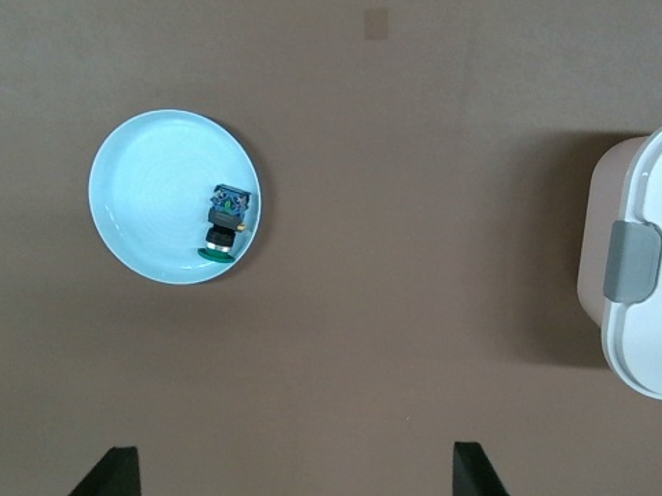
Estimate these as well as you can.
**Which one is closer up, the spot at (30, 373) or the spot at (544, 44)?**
the spot at (544, 44)

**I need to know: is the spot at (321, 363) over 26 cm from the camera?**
yes

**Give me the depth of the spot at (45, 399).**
64.0 cm

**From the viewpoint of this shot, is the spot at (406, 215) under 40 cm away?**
no

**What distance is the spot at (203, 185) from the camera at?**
57.2 cm

